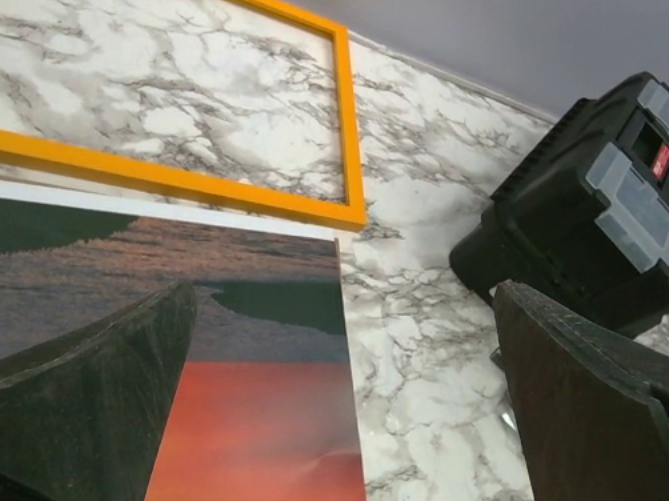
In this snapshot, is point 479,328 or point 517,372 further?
point 479,328

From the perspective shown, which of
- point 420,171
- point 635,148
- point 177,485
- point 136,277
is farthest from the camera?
point 420,171

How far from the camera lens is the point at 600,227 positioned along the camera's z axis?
49.3cm

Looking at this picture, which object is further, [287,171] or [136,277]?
[287,171]

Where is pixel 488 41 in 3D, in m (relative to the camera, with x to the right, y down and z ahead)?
(0.250, -0.339, 0.819)

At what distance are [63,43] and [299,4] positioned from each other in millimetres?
342

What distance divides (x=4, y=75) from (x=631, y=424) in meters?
0.582

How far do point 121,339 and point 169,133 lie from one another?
0.482 meters

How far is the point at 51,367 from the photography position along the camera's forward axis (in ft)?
0.296

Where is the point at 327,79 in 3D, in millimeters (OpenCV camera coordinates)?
(-10, -233, 704)

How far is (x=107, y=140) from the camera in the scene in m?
0.515

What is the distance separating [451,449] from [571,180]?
29.9cm

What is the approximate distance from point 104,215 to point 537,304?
17.41 inches

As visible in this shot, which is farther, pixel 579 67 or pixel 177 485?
pixel 579 67

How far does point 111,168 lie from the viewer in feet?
1.609

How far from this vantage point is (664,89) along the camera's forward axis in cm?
71.9

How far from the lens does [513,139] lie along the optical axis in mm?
856

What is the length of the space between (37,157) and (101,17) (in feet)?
0.683

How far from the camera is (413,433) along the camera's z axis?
52.5cm

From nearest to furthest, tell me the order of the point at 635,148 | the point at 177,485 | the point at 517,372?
the point at 517,372 → the point at 177,485 → the point at 635,148

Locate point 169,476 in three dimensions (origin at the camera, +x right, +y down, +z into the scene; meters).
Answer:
(-0.125, 0.172, 0.412)

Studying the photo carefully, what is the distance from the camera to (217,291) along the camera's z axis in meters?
0.495

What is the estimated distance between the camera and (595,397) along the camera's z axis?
0.084m
